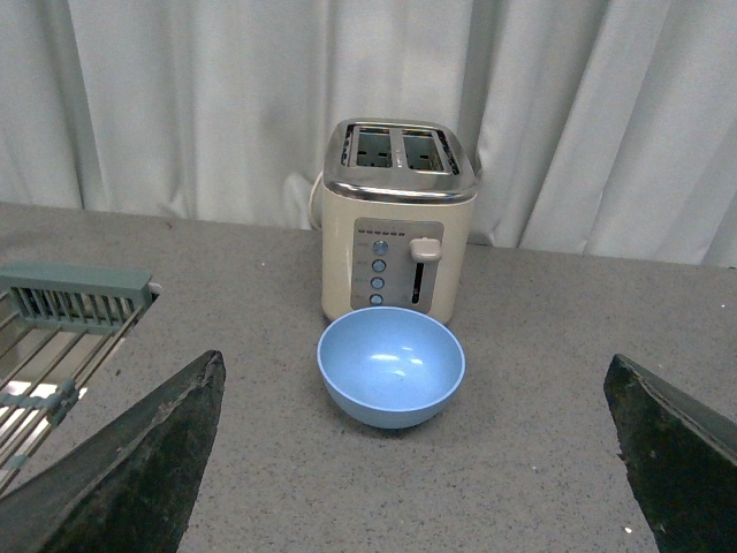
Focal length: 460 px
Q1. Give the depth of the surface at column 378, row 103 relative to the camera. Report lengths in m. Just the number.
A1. 0.632

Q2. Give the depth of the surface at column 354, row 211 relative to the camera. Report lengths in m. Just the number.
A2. 0.426

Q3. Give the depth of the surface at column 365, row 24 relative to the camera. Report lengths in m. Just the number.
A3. 0.578

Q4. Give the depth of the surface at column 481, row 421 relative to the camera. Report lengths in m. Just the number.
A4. 0.431

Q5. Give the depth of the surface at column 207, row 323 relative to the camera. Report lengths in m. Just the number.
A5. 0.531

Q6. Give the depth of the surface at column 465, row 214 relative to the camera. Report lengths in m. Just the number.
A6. 0.435

